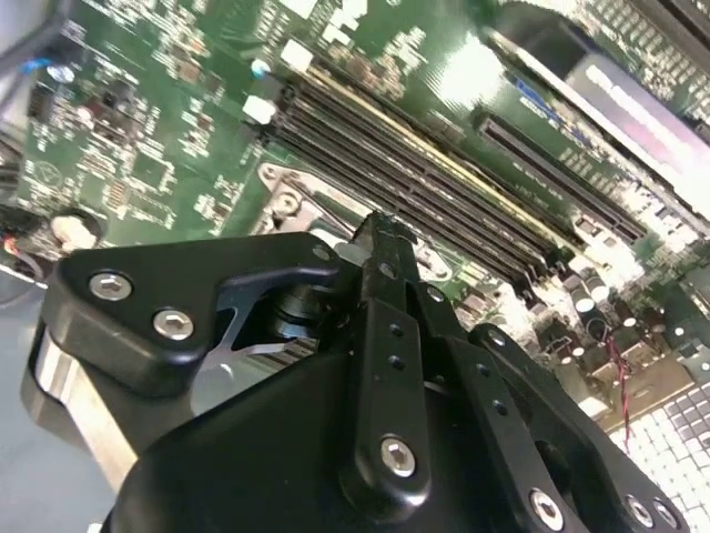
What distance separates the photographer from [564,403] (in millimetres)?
101

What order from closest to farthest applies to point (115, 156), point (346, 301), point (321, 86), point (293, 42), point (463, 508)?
point (463, 508), point (346, 301), point (293, 42), point (321, 86), point (115, 156)

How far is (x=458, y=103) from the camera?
0.549 feet

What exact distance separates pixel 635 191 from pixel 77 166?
0.793ft

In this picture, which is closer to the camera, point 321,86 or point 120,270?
point 120,270

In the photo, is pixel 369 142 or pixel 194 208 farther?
pixel 194 208

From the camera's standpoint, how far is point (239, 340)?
0.328ft

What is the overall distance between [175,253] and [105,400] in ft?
0.10

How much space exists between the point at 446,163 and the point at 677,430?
16.2 cm

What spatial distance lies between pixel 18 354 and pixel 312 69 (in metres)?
0.18

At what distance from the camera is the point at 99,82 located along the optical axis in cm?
17.1

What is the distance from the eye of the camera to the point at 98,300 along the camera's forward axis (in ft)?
0.22

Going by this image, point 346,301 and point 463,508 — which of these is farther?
point 346,301

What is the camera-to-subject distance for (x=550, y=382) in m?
0.11

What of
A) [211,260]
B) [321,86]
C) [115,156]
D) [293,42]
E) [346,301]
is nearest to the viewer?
[211,260]

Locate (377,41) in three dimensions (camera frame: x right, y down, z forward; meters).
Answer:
(0.009, -0.080, 0.157)

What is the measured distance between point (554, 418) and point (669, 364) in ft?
0.53

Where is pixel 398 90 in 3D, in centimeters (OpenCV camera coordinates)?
(1.7, -6.6, 16.6)

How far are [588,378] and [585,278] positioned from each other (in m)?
0.06

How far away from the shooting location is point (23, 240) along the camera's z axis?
219 mm

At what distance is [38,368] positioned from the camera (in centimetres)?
7.4

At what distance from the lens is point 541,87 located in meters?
0.11

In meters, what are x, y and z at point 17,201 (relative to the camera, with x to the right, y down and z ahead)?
(-0.160, -0.030, 0.207)
